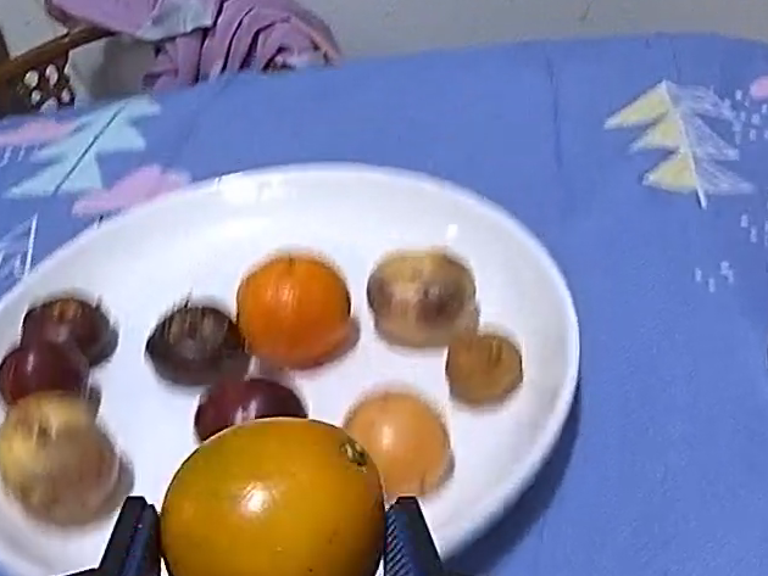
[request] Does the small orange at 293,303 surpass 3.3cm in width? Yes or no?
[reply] Yes.
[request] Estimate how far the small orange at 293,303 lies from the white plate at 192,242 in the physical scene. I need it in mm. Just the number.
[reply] 109
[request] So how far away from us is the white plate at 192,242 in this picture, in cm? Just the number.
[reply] 39
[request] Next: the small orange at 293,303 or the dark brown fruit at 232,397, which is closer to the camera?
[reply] dark brown fruit
